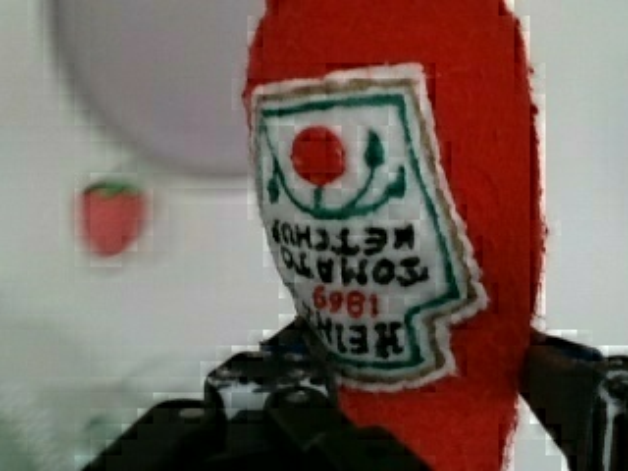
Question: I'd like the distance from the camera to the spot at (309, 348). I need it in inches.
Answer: 5

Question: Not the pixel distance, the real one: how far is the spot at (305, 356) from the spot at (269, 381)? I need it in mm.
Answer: 14

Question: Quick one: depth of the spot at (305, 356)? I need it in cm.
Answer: 13

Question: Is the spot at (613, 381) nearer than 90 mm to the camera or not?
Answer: no

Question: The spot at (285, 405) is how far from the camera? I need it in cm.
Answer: 11

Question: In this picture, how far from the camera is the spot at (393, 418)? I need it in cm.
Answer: 15

